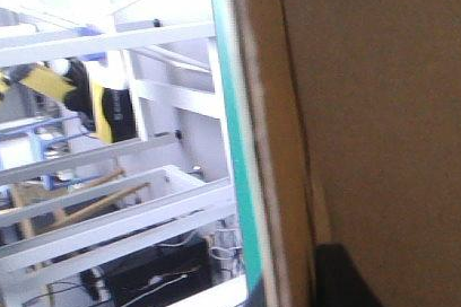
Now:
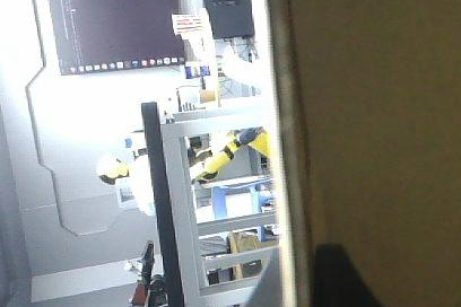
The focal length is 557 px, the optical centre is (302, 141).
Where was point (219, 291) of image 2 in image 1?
[12, 253]
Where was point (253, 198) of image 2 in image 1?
[32, 142]
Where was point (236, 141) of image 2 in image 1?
[5, 79]
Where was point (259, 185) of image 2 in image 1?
[38, 128]
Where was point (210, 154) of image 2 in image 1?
out of view
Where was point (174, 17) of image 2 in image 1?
out of view
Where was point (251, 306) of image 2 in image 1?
on the gripper
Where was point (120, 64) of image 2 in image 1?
out of view
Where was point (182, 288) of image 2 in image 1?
out of view
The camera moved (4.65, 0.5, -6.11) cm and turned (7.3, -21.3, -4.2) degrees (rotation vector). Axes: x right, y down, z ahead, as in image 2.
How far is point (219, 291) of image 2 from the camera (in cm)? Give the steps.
In image 1: (12, 253)
Lens distortion: small
Without the rotation = (12, 253) rotated by (-7.3, 21.3, 4.2) degrees = (228, 300)
Shift in x = 228 − 219 = 9 px, too small to triangulate
Depth ≈ 178.3 cm
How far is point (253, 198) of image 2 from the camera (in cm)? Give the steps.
In image 1: (32, 142)
Lens distortion: small
Without the rotation = (32, 142) rotated by (-7.3, 21.3, 4.2) degrees = (255, 200)
Shift in x = 255 − 253 = 2 px, too small to triangulate
Depth ≈ 475.3 cm
